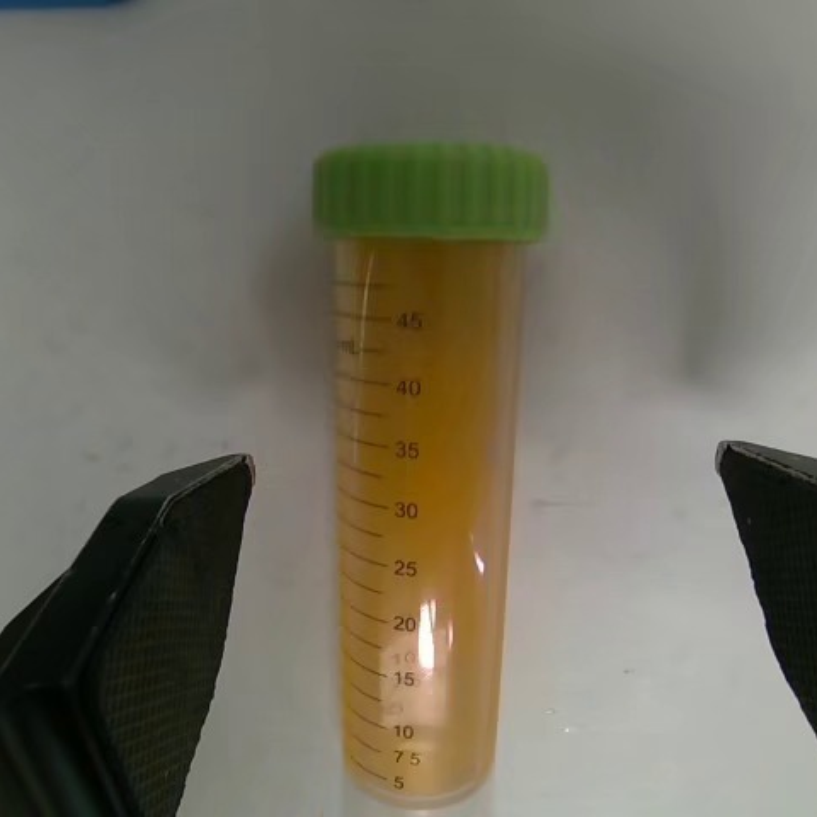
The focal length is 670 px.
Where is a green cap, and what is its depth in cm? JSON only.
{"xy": [400, 191], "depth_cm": 8.8}
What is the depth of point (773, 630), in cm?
8.5
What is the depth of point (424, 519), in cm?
10.4
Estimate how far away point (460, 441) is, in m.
0.10
